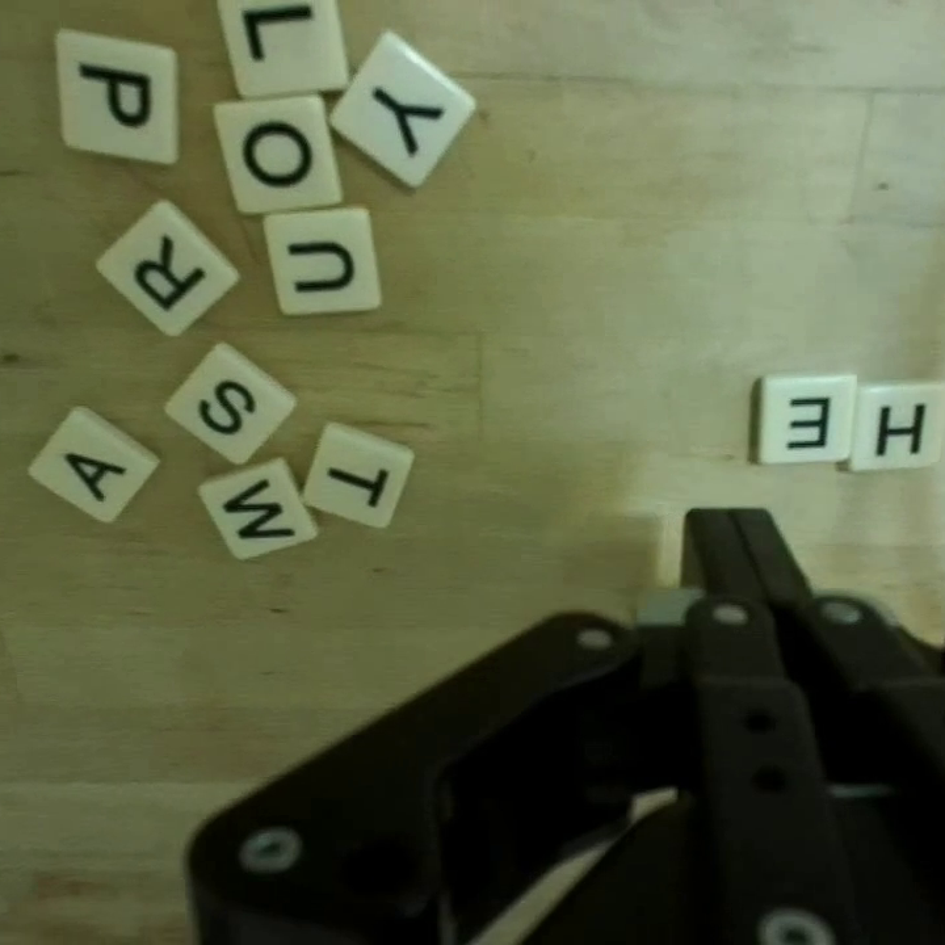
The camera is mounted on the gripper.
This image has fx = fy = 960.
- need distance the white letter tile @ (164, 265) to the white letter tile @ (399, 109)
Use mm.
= 52
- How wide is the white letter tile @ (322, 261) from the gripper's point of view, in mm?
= 19
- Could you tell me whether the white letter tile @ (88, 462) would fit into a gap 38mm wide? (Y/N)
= Y
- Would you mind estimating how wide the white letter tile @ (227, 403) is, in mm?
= 19
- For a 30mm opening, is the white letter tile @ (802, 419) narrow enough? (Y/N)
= Y
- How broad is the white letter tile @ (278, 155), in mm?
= 18
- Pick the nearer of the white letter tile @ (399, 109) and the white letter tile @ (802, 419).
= white letter tile @ (399, 109)
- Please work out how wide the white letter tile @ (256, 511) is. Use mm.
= 19
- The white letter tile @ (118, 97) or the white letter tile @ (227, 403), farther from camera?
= white letter tile @ (227, 403)
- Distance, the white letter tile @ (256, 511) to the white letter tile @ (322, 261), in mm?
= 55
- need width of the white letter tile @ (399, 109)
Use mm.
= 19
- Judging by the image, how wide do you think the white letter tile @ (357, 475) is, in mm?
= 19
